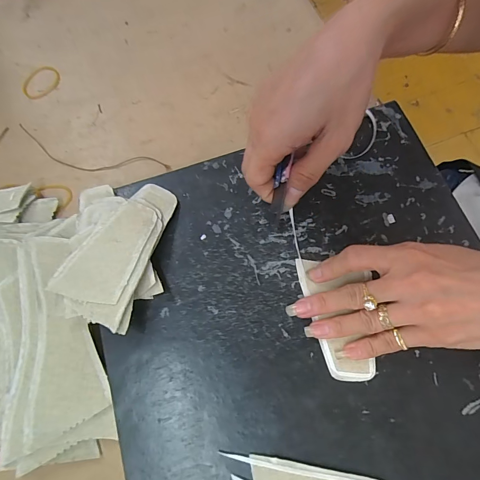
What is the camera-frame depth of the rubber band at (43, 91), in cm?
36.7
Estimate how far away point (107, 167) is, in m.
0.325
